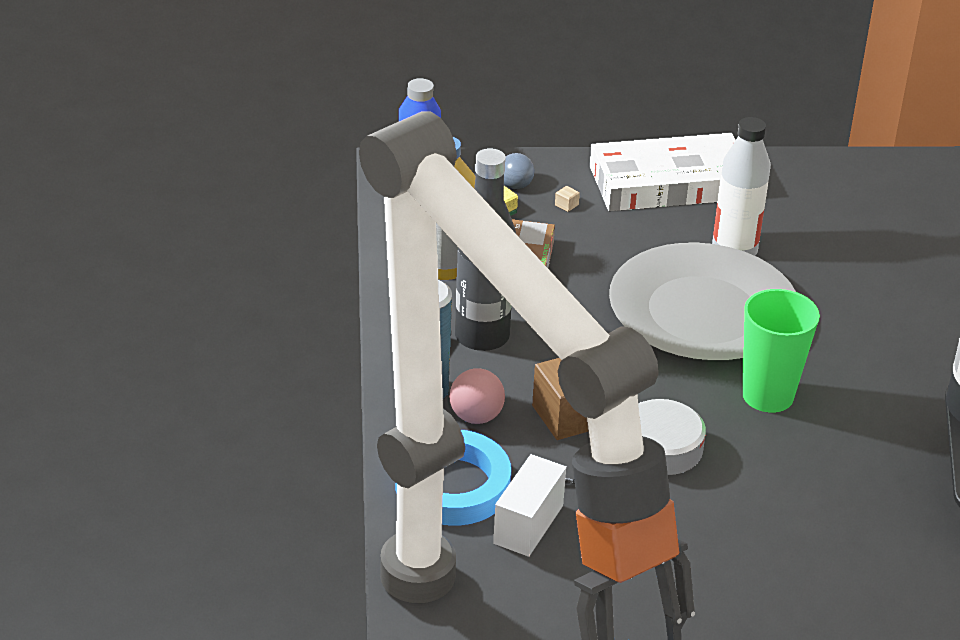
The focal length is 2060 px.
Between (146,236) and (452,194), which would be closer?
(452,194)

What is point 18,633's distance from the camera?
2.827 metres

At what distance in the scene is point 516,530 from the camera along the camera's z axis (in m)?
1.965

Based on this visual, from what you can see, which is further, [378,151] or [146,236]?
[146,236]

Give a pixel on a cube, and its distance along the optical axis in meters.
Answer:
(567, 198), 2.414 meters

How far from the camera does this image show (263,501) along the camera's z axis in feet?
10.001

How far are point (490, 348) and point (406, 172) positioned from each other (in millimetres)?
600

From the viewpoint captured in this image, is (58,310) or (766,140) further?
(766,140)

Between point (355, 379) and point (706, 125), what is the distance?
99.1cm

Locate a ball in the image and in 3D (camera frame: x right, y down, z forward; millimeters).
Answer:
(477,396), at (-3, 77, 2088)

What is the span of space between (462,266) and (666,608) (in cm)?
56.4

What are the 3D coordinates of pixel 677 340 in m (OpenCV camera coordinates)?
(0.214, 0.022, 2.233)

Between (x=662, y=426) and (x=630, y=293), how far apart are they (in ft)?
0.818

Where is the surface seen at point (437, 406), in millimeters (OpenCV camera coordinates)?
(-37, 76, 1804)

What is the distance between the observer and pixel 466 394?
2090mm

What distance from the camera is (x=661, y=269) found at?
7.637 feet

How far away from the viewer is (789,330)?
2155mm

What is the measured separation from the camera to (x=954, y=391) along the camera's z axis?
81.02 inches

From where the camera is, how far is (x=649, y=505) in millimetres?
1627
